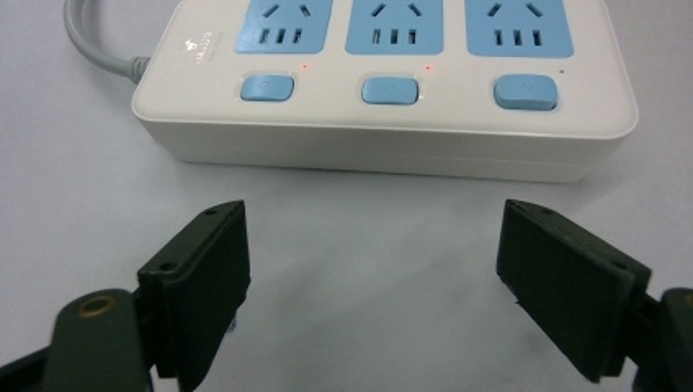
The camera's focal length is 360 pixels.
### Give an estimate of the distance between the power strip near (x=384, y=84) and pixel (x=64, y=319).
Straight line: 102 mm.

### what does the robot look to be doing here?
probably reaching toward a power strip, maybe to press a switch

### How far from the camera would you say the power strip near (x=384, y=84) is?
The camera is 118 mm from the power strip near (x=384, y=84).

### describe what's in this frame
A white power strip with blue socket panels and blue switches lies on a pale surface, with two dark gripper fingers open in front of it.

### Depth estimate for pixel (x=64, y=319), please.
57 mm.

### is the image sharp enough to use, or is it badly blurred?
usable, slightly soft and grainy

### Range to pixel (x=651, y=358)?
Roughly 62 mm from the viewpoint.

